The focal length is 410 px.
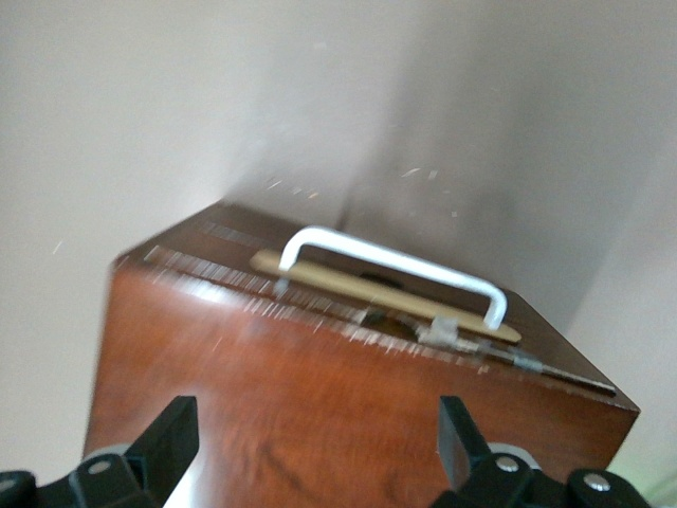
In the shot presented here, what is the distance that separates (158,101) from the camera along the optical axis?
1.328 feet

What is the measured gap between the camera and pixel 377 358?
9.78 inches

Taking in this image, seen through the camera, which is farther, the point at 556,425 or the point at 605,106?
the point at 605,106

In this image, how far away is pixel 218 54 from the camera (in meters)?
0.393

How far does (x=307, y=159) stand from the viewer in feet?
1.385

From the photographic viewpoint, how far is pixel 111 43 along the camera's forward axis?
0.390m

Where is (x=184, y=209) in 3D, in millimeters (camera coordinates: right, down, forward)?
(-168, -53, 437)

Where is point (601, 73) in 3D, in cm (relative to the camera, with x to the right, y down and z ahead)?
(25.5, -18.1, 39.8)

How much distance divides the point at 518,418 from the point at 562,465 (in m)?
0.051

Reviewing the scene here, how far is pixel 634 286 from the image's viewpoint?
1.514 feet

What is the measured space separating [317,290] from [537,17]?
0.339 m

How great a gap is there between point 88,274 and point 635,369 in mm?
653

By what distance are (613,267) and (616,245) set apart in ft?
0.085

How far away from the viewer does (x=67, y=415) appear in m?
0.514

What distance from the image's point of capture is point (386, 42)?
0.390m

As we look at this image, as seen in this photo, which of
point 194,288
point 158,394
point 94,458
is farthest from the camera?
point 158,394

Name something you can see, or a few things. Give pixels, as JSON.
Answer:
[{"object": "handle", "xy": [397, 266]}]

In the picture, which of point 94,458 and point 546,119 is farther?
point 546,119
